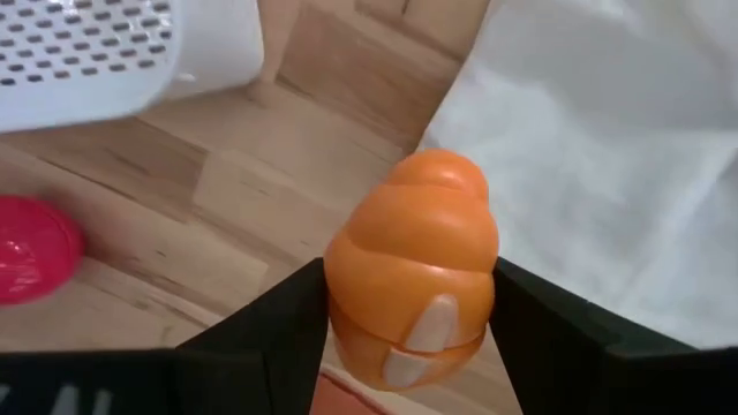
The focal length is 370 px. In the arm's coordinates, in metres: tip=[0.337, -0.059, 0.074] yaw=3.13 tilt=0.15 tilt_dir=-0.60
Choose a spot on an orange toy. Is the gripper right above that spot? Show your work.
Orange toy: pixel (411, 254)
Spot straight below the gripper: (412, 271)
Error right in the image ≈ 0.001 m
Error up in the image ≈ 0.016 m
Image right, in the arm's axes = (cos(yaw), sin(yaw)) = (cos(3.13), sin(3.13)) = (-1.000, 0.012)
Image up, in the arm's axes = (-sin(yaw), cos(yaw)) = (-0.012, -1.000)
Move = error right * image right + error up * image up = 0.001 * (-1.000, 0.012) + 0.016 * (-0.012, -1.000) = (-0.001, -0.016) m
Target = tip + move = (0.337, -0.059) + (-0.001, -0.016) = (0.336, -0.075) m
Distance to move = sqrt((-0.001)^2 + (-0.016)^2) = 0.016 m
Lined up (within 0.02 m)? 0.016 < 0.02, so yes
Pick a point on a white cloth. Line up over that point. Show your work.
White cloth: pixel (588, 111)
Spot straight below the gripper: (412, 271)
Error right in the image ≈ 0.071 m
Error up in the image ≈ 0.045 m
Image right, in the arm's axes = (cos(yaw), sin(yaw)) = (cos(3.13), sin(3.13)) = (-1.000, 0.012)
Image up, in the arm's axes = (-sin(yaw), cos(yaw)) = (-0.012, -1.000)
Move = error right * image right + error up * image up = 0.071 * (-1.000, 0.012) + 0.045 * (-0.012, -1.000) = (-0.072, -0.044) m
Target = tip + move = (0.337, -0.059) + (-0.072, -0.044) = (0.265, -0.103) m
Distance to move = sqrt((-0.072)^2 + (-0.044)^2) = 0.084 m
Already lined up (within 0.02 m)? 0.084 >= 0.02, so no
